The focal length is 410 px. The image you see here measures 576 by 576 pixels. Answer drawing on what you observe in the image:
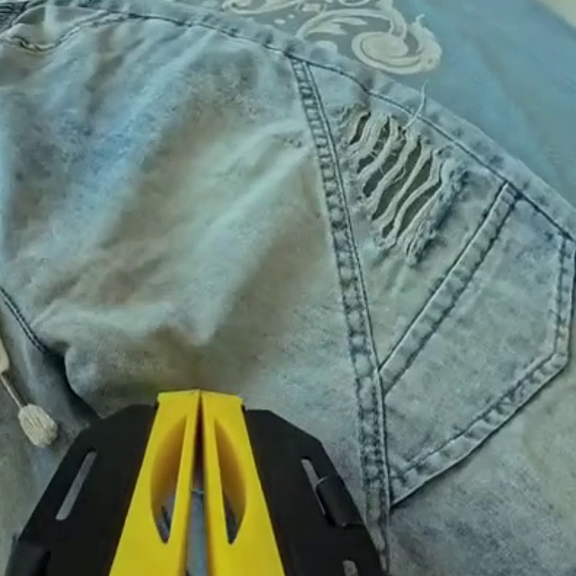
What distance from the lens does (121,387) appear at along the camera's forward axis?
18.0cm

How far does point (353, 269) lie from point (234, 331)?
8.1 centimetres

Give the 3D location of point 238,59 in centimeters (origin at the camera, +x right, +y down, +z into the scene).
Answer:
(-3.1, -18.8, 31.7)

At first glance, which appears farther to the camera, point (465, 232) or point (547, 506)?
point (465, 232)

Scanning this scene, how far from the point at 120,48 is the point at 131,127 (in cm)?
11.6

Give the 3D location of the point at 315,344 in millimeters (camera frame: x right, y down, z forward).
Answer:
(15, 29, 218)

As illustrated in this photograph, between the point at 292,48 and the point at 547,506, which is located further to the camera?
the point at 292,48

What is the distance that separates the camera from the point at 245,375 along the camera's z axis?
0.202 meters

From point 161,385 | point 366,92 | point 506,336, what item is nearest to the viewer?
point 161,385

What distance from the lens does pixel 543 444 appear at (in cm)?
22.0

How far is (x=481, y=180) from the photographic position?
0.289 metres

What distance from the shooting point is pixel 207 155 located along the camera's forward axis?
26.6 centimetres

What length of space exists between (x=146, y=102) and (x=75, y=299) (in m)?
0.169

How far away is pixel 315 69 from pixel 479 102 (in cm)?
14.4

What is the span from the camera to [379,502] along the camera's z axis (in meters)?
0.180

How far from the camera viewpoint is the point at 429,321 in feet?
0.769

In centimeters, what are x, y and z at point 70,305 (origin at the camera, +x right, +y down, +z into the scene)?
(-11.3, 0.5, 19.6)

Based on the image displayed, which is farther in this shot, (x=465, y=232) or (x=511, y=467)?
(x=465, y=232)

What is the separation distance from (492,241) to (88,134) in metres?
0.285

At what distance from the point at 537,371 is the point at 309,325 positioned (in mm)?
152

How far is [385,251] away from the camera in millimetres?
250

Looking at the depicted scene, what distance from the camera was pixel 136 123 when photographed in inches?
10.82

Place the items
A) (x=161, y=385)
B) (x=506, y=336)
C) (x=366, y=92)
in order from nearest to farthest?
(x=161, y=385), (x=506, y=336), (x=366, y=92)
